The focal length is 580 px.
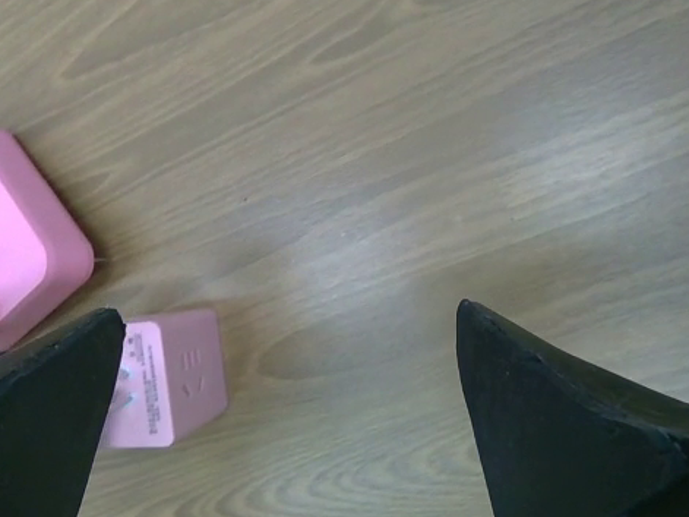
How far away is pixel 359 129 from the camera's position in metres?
0.289

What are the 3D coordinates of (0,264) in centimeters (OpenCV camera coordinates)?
(-19.8, 0.4, 31.9)

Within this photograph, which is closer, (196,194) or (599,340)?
(599,340)

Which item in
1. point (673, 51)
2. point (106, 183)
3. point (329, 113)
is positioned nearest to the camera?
point (673, 51)

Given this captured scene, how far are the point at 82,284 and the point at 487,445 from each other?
27.2 cm

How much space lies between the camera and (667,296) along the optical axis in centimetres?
24.9

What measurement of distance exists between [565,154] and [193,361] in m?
0.202

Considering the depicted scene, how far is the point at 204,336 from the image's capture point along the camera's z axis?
0.994ft

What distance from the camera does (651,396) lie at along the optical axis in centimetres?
9.1

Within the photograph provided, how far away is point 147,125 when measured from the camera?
332mm

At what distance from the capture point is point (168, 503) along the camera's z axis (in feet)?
1.112

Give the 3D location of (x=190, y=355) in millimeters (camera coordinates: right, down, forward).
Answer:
(-77, 49, 288)

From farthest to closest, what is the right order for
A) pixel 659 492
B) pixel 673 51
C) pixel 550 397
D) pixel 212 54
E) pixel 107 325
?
pixel 212 54
pixel 673 51
pixel 107 325
pixel 550 397
pixel 659 492

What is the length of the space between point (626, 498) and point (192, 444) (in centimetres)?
29.8

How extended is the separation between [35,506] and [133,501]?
0.907ft

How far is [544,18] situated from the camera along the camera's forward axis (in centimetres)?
25.9

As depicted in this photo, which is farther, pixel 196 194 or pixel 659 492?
pixel 196 194

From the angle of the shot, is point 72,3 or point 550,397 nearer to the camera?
point 550,397

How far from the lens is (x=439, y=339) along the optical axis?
282 mm

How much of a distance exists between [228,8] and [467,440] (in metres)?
0.256

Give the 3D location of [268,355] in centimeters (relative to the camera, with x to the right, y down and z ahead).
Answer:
(-4.1, 5.2, 31.2)

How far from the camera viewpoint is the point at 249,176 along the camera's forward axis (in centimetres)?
31.1
